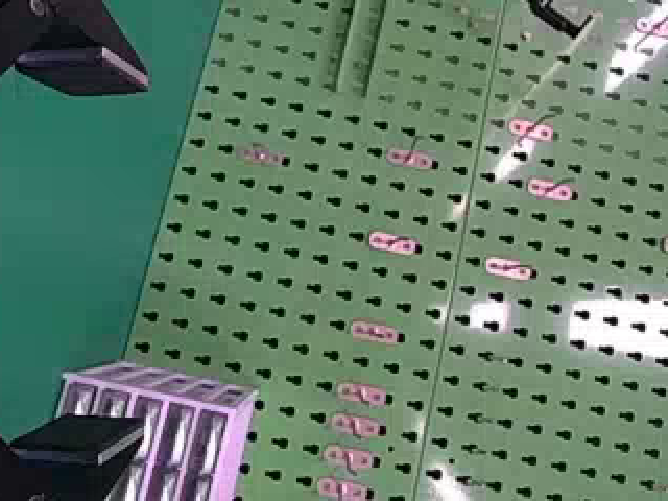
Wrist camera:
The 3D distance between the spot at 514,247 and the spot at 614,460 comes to 38.1cm.
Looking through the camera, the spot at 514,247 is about 74.6cm away.
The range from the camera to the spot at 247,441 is 71.5cm.
